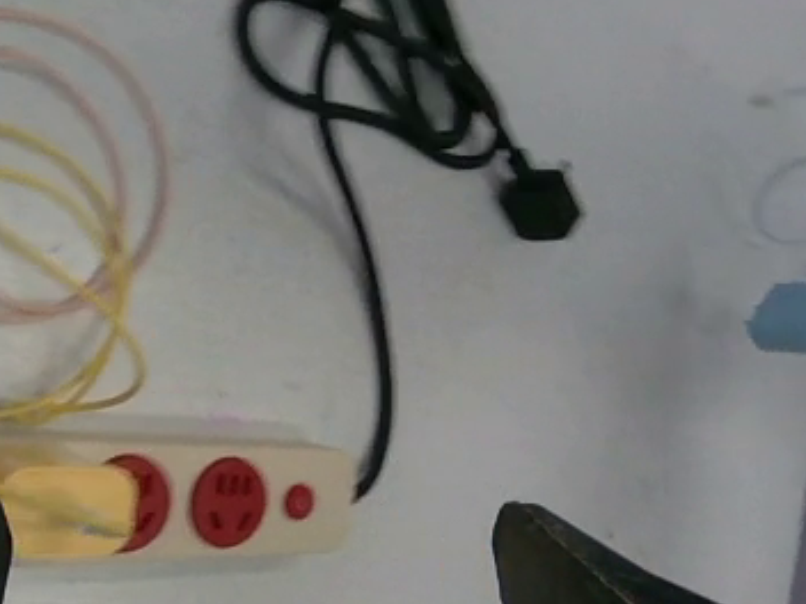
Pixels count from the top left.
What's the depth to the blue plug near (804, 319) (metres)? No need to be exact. 0.59 metres
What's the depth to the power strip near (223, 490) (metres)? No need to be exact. 0.36 metres
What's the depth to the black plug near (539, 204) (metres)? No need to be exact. 0.47 metres
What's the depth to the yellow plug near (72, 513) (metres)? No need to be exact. 0.27 metres
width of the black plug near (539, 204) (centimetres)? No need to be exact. 5 centimetres
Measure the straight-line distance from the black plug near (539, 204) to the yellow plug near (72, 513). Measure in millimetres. 313 millimetres
